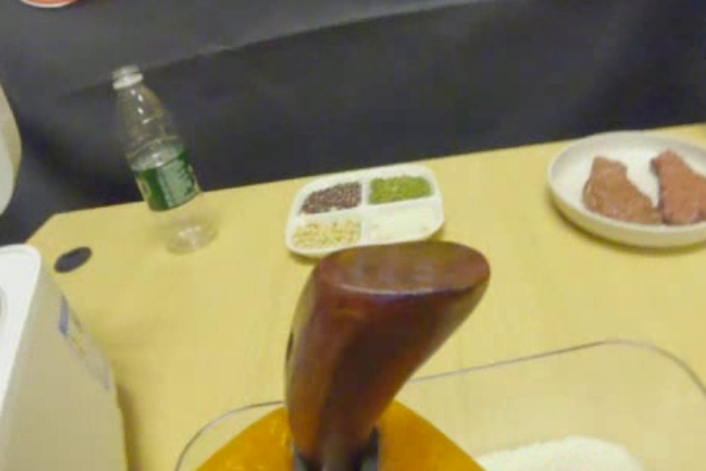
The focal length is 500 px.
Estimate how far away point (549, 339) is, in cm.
31.4
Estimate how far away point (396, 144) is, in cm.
72.0
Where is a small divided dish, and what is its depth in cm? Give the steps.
Position in the image: (371, 206)
Edges: (288, 222), (441, 195)
Size in the image = sqrt((441 - 288)**2 + (222 - 195)**2) = 155 px
True size ~ 16.4 cm
Depth = focal length * true size / size in the image = 500 * 16.4 / 155 = 52.9 cm
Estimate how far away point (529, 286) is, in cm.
36.9
